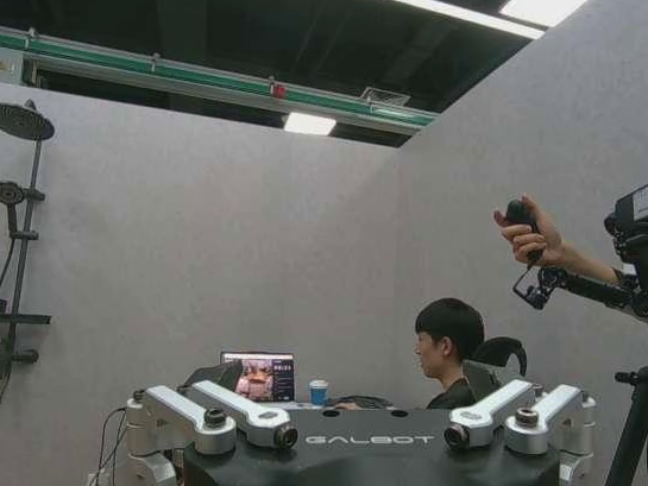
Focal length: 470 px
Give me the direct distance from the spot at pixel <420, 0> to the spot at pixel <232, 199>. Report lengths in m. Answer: 2.44 m
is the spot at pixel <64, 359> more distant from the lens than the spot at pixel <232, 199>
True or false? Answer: False
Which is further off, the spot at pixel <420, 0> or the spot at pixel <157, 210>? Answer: The spot at pixel <420, 0>
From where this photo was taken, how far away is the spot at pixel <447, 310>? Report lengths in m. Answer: 1.51 m
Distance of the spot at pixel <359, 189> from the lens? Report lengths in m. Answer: 2.66 m
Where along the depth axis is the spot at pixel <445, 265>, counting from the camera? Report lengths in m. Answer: 2.15 m
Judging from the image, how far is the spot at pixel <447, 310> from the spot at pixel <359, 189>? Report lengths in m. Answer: 1.28 m
